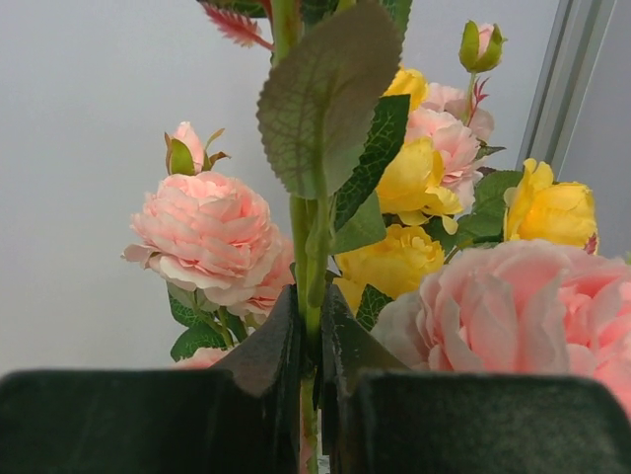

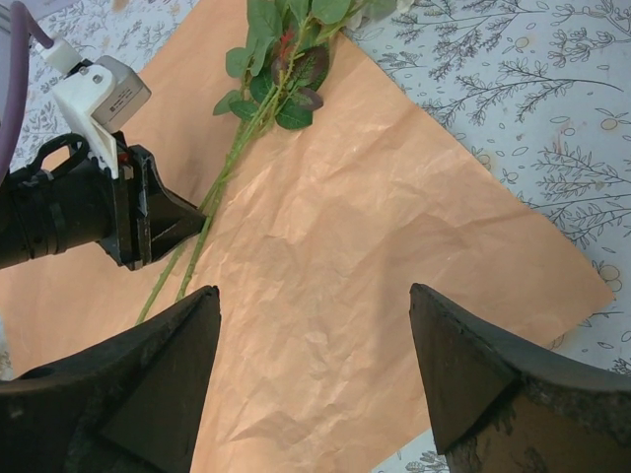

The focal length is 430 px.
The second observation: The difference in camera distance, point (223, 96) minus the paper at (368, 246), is 8.5 centimeters.
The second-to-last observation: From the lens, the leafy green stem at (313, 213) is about 9.8 centimeters away.
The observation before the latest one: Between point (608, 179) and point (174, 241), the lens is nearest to point (174, 241).
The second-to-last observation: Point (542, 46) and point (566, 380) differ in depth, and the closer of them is point (566, 380).
